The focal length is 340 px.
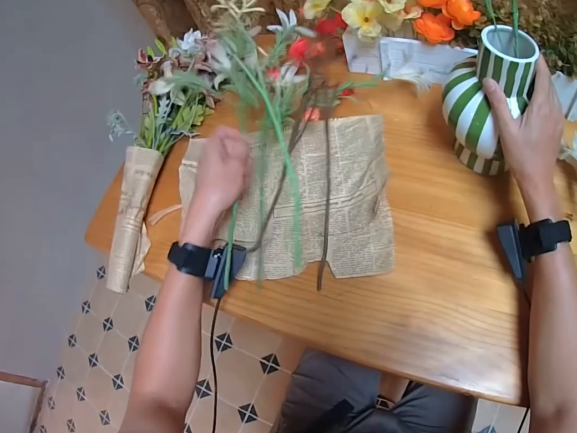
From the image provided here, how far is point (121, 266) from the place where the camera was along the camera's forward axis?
51.6cm

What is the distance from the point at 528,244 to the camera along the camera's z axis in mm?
318

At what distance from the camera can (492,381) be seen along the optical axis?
32.3cm

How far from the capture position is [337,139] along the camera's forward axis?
535mm

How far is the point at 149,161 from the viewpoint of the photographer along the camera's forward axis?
567mm

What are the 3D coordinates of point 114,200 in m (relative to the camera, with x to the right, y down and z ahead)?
(-0.348, -0.034, 0.623)

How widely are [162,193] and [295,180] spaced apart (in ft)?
0.852

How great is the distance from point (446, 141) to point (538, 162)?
195 millimetres

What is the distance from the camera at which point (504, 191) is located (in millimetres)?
415

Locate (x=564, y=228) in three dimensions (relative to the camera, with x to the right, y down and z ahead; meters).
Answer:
(0.305, 0.012, 0.287)

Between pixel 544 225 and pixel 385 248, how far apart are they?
201mm

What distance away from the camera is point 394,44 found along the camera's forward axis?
0.497 metres

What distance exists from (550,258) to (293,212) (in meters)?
0.350

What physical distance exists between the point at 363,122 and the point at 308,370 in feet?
1.425

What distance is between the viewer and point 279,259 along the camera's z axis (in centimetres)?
46.9

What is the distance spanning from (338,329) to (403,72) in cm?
39.6

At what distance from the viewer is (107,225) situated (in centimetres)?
61.5

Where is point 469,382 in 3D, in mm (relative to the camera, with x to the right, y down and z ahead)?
(217, 197, 331)
